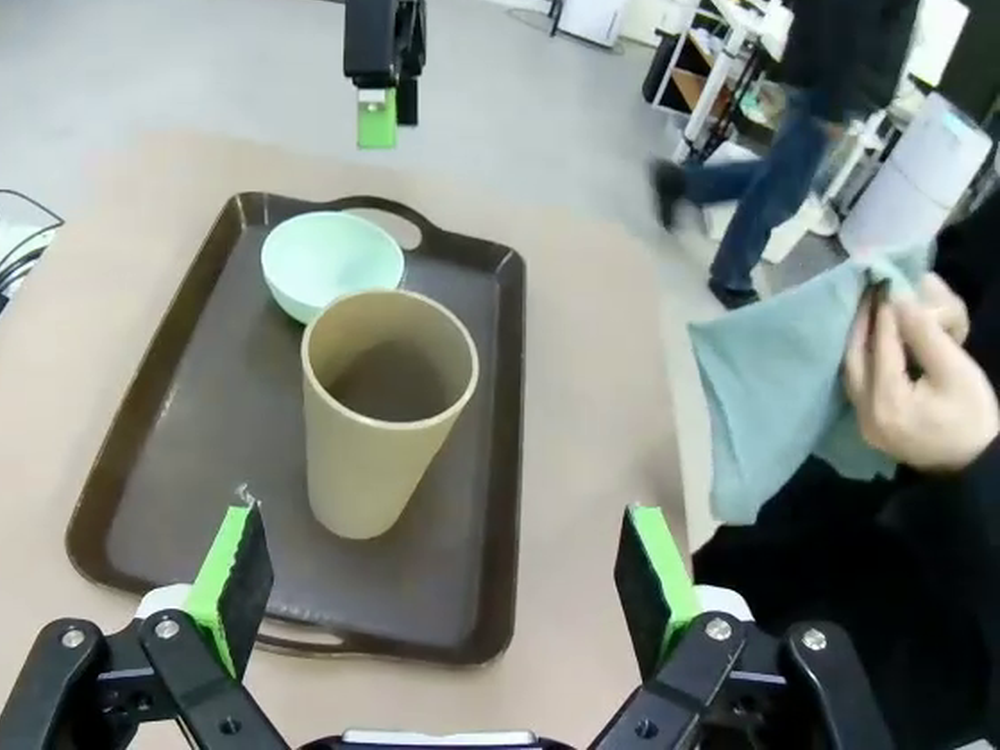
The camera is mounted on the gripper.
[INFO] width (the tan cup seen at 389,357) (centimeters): 7.8
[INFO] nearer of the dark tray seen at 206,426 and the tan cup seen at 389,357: tan cup
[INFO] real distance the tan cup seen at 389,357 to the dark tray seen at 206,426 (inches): 6.6
